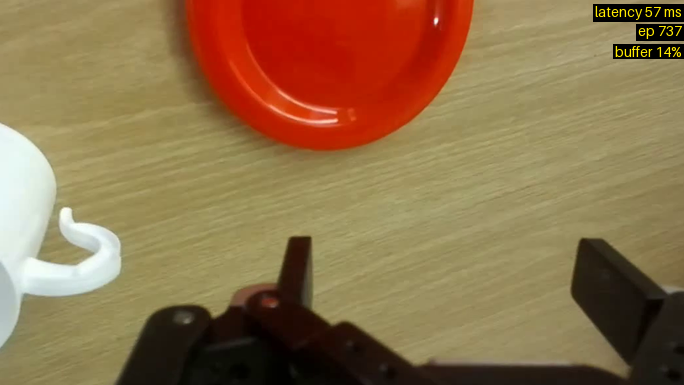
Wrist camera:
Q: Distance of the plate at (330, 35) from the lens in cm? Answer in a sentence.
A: The plate at (330, 35) sits 23.4 cm from the camera.
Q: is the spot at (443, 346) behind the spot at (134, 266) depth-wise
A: Yes.
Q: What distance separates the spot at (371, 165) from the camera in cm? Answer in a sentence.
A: The z-distance from the camera to the spot at (371, 165) is 27.5 cm.
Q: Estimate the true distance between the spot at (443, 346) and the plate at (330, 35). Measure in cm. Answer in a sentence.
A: A straight line from the spot at (443, 346) to the plate at (330, 35) would be 24.1 cm long.
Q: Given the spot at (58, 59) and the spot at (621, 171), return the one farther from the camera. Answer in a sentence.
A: Depth comparison of the spot at (58, 59) and the spot at (621, 171): the farther is the spot at (621, 171).
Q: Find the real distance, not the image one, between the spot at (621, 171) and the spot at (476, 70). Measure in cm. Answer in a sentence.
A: The segment joining the spot at (621, 171) and the spot at (476, 70) has a length of 14.6 cm.
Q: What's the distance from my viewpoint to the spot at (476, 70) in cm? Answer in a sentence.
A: From the lens, the spot at (476, 70) is about 26.7 cm away.
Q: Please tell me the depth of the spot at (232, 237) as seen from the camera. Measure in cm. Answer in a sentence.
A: The distance from the camera to the spot at (232, 237) is 27.0 cm.
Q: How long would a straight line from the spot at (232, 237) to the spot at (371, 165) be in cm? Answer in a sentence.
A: The real-world distance between the spot at (232, 237) and the spot at (371, 165) is approximately 8.8 cm.
